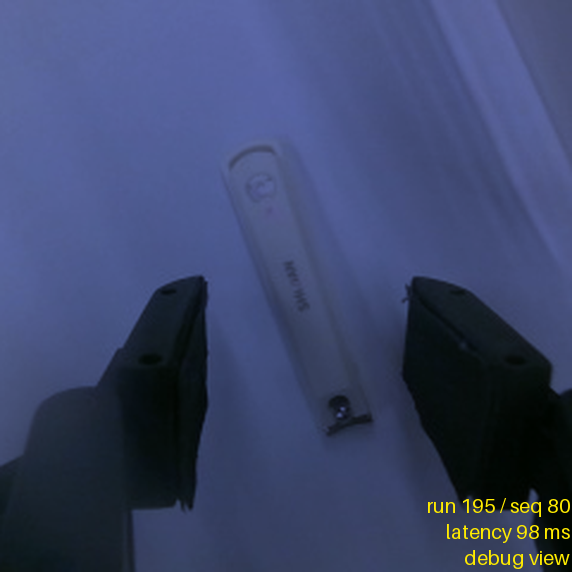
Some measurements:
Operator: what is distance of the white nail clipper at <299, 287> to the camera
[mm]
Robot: 127 millimeters
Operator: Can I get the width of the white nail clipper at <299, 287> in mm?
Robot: 13 millimeters
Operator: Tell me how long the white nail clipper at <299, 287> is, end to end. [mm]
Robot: 73 millimeters
